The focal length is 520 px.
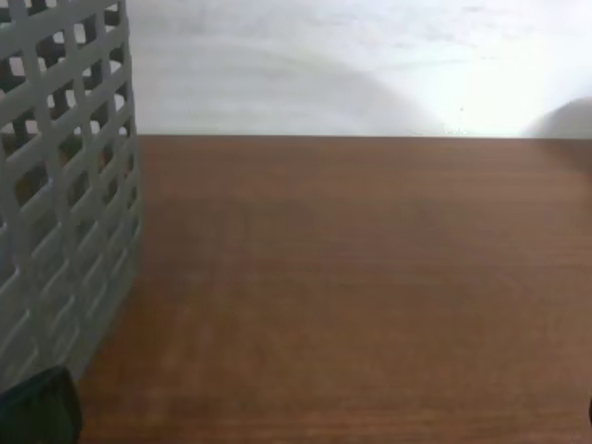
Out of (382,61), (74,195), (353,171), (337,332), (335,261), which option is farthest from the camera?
(382,61)

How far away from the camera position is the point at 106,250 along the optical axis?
322mm

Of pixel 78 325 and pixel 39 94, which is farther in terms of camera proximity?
pixel 78 325

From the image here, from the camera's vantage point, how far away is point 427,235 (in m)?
0.435

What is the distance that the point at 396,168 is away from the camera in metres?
0.542

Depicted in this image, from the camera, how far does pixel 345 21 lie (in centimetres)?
56.1

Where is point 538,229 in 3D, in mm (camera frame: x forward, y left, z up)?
(436, -209, -6)

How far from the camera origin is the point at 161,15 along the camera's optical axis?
0.576 m

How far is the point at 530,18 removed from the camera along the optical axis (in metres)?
0.539

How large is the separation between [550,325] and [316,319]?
0.517ft

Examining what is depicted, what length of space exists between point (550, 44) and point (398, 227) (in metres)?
0.298

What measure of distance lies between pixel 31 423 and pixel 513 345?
30.5 cm

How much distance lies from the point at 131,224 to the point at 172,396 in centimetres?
11.9

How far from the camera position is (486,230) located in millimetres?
439

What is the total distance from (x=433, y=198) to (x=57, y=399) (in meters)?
0.433

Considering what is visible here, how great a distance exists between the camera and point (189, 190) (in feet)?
1.682

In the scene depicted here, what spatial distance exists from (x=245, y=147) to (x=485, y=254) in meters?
0.299

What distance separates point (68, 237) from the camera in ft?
0.865

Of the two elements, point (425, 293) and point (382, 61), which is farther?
point (382, 61)

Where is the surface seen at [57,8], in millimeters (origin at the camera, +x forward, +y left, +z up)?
(227, 101, 91)

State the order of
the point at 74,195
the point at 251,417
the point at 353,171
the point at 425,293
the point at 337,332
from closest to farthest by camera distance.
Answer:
the point at 74,195 < the point at 251,417 < the point at 337,332 < the point at 425,293 < the point at 353,171

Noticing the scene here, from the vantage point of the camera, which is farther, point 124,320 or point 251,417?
point 124,320

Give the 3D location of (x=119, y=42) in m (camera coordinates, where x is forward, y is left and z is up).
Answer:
(0.300, 0.099, 0.101)
